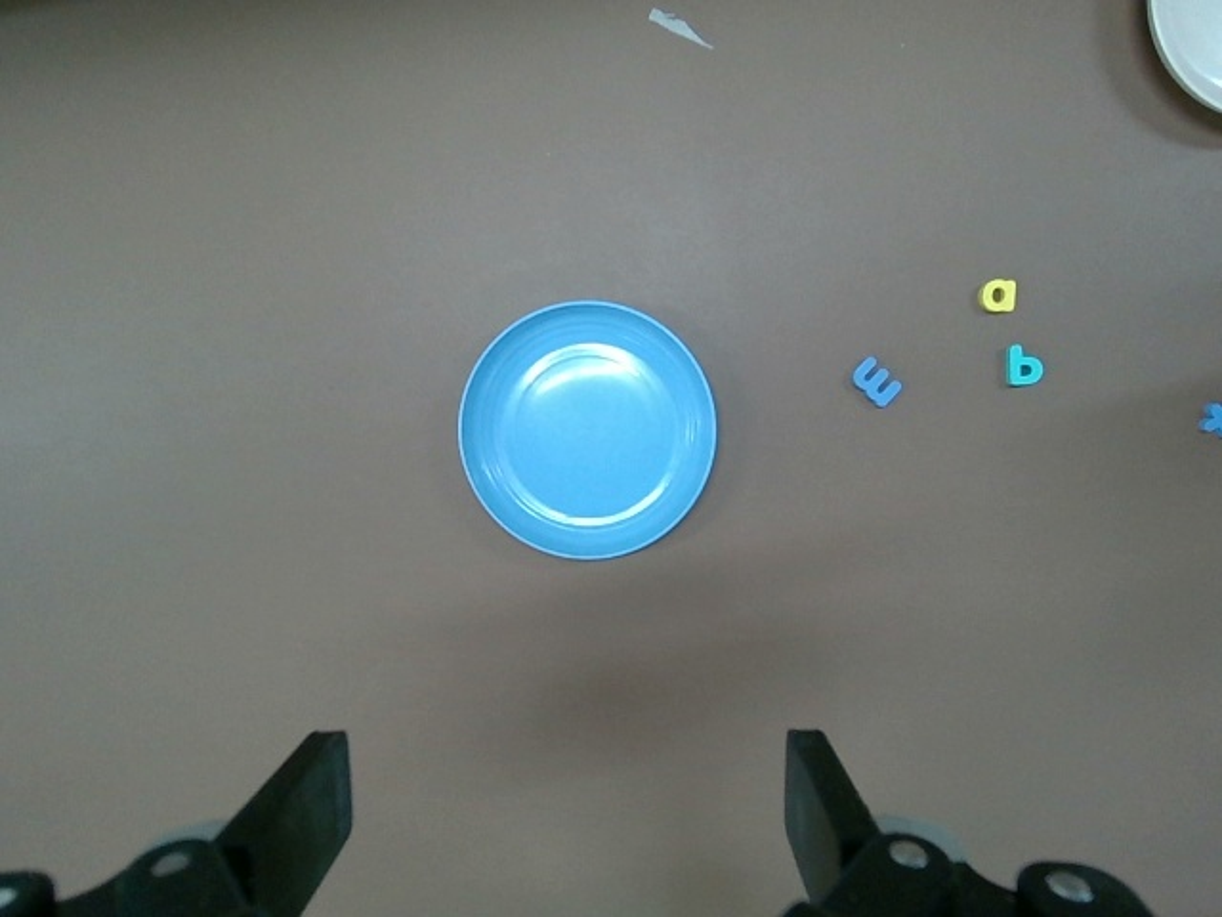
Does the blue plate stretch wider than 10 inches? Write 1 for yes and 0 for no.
0
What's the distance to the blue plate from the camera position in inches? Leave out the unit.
23.0
